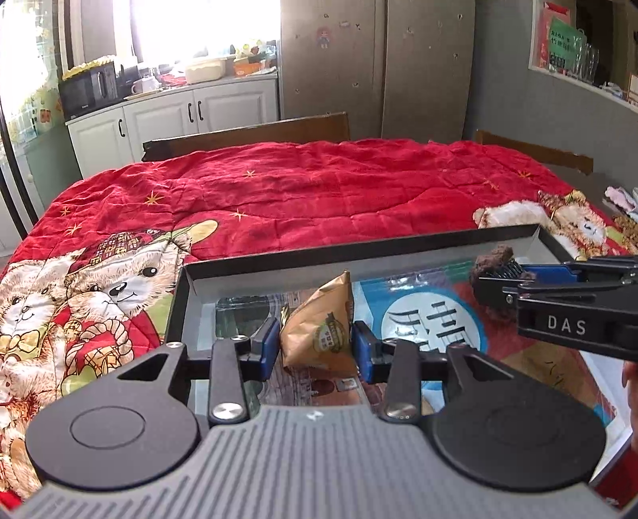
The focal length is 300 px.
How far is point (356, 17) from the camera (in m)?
0.933
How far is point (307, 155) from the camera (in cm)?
41.8
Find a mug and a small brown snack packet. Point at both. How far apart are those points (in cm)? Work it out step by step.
Mug: pixel (149, 83), depth ≈ 133.2 cm
Small brown snack packet: pixel (315, 334), depth ≈ 13.0 cm
Difference in the image plane ≈ 142.1 cm
Depth difference = 133.2 − 13.0 = 120.2 cm
Distance = √(difference in the image plane² + depth difference²) = √(142.1² + 120.2²) = 186.1 cm
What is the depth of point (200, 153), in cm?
42.9
